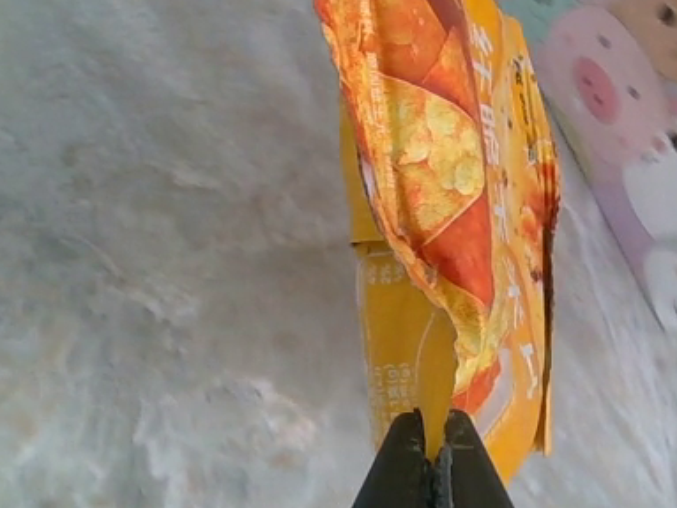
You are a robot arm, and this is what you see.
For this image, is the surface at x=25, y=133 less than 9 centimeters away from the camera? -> No
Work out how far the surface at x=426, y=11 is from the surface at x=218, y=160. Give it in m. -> 0.144 meters
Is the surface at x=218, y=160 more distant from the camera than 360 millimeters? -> No
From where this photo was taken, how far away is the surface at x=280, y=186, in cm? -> 23.7 centimeters
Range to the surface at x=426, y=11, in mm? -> 96 millimeters
